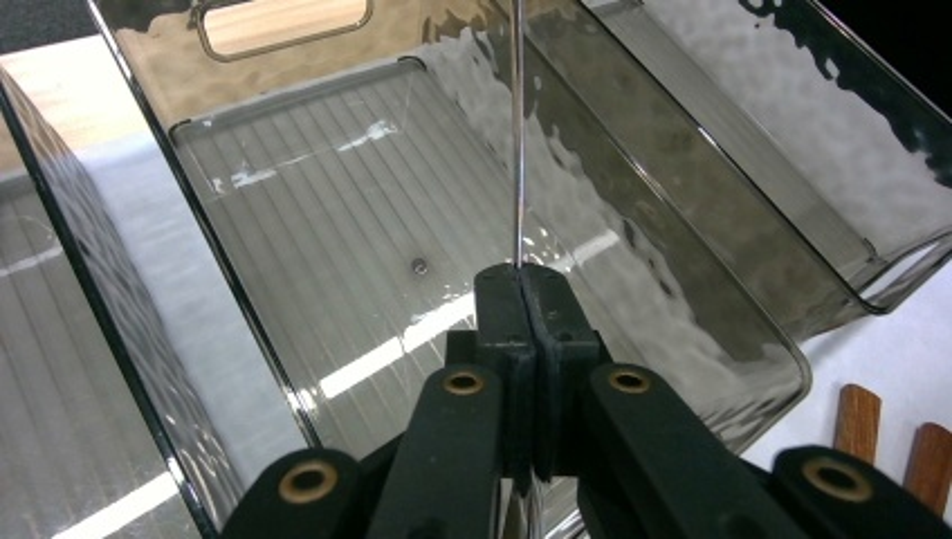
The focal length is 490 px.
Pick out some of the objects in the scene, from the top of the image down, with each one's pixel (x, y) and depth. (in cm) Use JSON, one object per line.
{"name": "clear gray plastic tray", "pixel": [818, 176], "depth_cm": 32.0}
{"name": "clear gray plastic tray", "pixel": [351, 189], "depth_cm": 25.2}
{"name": "brown wooden handle", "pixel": [856, 423], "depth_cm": 24.0}
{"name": "clear gray plastic tray", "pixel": [79, 457], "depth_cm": 17.8}

